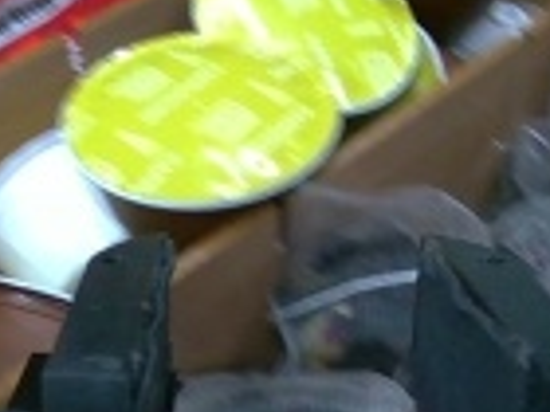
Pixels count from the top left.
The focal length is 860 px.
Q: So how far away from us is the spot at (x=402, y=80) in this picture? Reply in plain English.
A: The camera is separated from the spot at (x=402, y=80) by 19.8 cm.
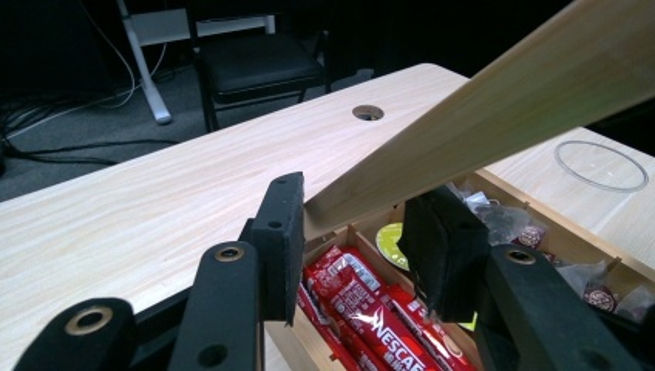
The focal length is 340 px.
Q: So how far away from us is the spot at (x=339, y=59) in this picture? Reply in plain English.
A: The camera is separated from the spot at (x=339, y=59) by 170.7 cm.
